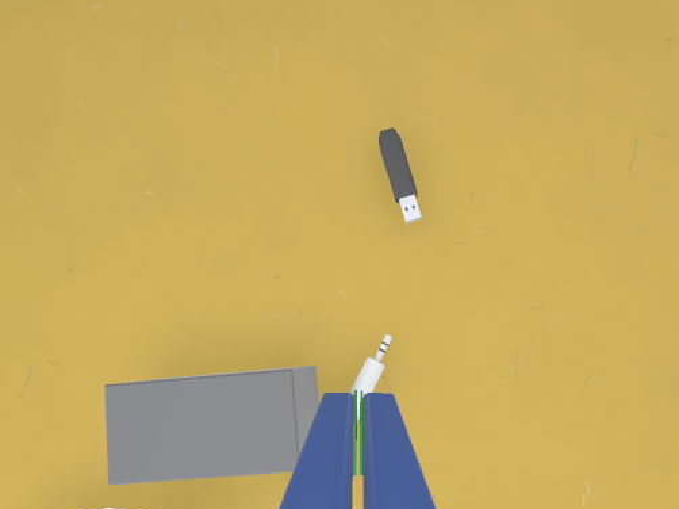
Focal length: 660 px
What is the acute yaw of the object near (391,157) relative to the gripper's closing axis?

74°.

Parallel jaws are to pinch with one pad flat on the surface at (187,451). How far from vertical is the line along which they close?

0°.

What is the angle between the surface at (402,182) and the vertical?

90°.

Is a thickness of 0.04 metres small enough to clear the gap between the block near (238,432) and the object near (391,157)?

Yes.

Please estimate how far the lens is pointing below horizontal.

79°.

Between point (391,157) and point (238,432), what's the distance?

0.15 metres.

